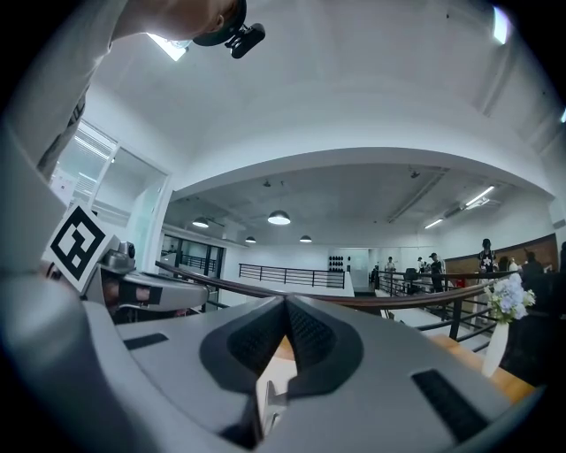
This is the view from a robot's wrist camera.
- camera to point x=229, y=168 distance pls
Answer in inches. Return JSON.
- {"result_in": 55.5}
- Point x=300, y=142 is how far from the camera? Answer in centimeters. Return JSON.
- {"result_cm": 117.2}
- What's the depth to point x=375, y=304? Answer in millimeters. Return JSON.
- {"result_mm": 680}
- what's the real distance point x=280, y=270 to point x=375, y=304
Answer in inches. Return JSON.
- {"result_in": 240.8}
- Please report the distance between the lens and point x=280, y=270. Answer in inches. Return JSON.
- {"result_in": 257.2}
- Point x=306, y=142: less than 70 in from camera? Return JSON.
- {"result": true}
